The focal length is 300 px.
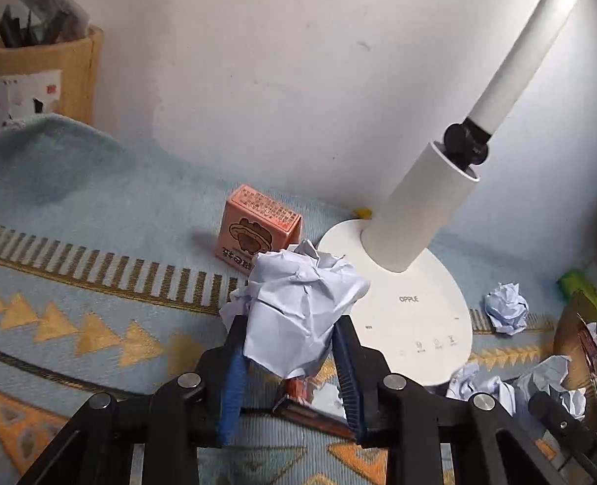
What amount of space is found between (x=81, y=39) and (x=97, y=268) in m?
0.15

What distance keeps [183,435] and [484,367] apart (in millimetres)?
272

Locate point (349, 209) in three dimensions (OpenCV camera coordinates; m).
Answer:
(0.051, -0.033, 0.300)

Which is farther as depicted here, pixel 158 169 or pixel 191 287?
pixel 158 169

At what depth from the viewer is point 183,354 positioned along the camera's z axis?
14.8cm

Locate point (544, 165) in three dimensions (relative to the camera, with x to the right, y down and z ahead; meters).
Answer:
(0.307, -0.096, 0.274)

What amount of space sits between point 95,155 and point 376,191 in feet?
0.84

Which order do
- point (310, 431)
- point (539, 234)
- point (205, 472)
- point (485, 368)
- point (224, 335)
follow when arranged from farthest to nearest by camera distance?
point (539, 234) > point (485, 368) > point (224, 335) > point (310, 431) > point (205, 472)

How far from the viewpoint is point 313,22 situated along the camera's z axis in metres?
0.18

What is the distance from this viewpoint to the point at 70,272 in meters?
0.15

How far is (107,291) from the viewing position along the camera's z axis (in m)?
0.15

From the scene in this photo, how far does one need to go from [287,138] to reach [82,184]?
0.573ft

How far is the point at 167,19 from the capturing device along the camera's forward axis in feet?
0.54

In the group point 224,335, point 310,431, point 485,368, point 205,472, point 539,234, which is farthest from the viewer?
point 539,234

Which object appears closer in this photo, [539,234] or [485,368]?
[485,368]

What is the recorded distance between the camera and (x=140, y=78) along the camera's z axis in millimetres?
193

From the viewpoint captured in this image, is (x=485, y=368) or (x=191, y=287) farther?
(x=485, y=368)

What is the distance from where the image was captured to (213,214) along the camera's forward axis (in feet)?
0.75

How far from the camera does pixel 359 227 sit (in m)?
0.26

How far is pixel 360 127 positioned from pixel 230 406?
0.24 metres

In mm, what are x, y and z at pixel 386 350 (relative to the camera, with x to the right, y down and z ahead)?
(57, 70, 181)

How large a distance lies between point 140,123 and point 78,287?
0.15m

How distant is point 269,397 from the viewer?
0.493 ft
